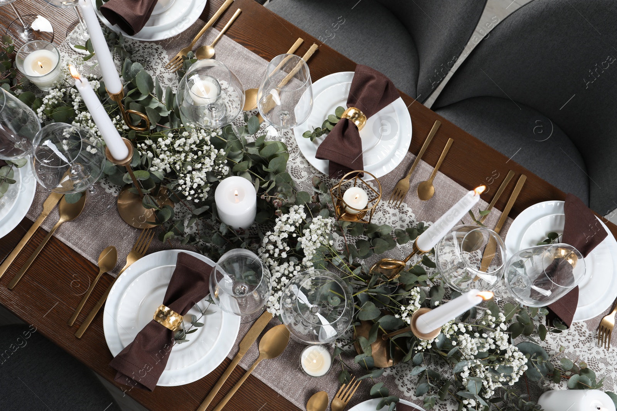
(1) I'd like to know the width of the white ceramic plate at x=142, y=307.
A) 731 millimetres
B) 1291 millimetres
C) 414 millimetres
D) 235 millimetres
Solution: D
(2) how long is the brown cloth napkin at x=155, y=334
A) 409 millimetres
B) 711 millimetres
C) 1235 millimetres
D) 235 millimetres
Solution: D
(3) For this image, determine the depth of the white ceramic plate at x=142, y=307.
A) 923 millimetres
B) 452 millimetres
Solution: A
(4) Please estimate the real-world length of the gold spoon at x=64, y=217, taking its longest visible dimension.
A) 109 millimetres
B) 449 millimetres
C) 54 millimetres
D) 221 millimetres
Solution: D
(5) The length of the gold fork at x=129, y=260 is what?
A) 349 millimetres
B) 519 millimetres
C) 234 millimetres
Solution: C
(6) i need the depth for the brown cloth napkin at x=155, y=334
A) 412 millimetres
B) 870 millimetres
Solution: B
